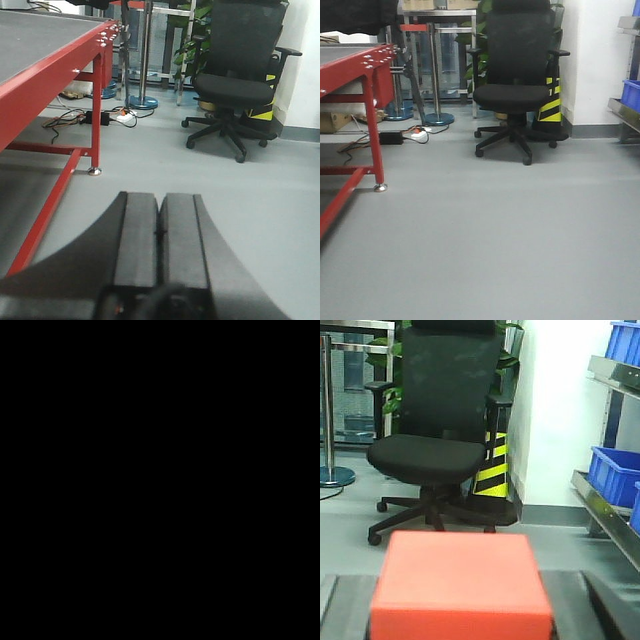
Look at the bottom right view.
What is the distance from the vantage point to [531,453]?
97.09 inches

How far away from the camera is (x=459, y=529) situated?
8.089ft

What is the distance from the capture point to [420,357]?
92.95 inches

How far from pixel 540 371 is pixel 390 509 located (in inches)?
41.75

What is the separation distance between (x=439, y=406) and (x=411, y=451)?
0.362 m

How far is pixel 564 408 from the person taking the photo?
2397 mm

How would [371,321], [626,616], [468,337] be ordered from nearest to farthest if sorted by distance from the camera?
[626,616] → [468,337] → [371,321]

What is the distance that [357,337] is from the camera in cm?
331.6

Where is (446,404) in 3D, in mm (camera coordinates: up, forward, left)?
(367, 2372, 161)

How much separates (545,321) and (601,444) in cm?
63.6

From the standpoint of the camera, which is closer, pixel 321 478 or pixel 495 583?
pixel 495 583

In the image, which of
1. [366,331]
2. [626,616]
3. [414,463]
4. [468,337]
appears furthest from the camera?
[366,331]

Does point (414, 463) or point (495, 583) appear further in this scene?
point (414, 463)

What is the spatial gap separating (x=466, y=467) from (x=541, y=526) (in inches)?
29.51

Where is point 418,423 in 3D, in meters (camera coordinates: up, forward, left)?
(0.285, 2.408, 0.301)

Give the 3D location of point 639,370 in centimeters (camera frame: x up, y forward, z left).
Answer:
(38.5, 174.9, -55.6)

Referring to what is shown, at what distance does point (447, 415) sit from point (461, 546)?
90.87 inches

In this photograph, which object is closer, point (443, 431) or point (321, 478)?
point (443, 431)

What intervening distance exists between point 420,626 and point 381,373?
3445 mm

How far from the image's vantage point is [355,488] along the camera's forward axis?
113.60 inches

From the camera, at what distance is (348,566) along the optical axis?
6.632 feet

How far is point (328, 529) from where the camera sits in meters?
2.341

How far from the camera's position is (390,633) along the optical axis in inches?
3.26
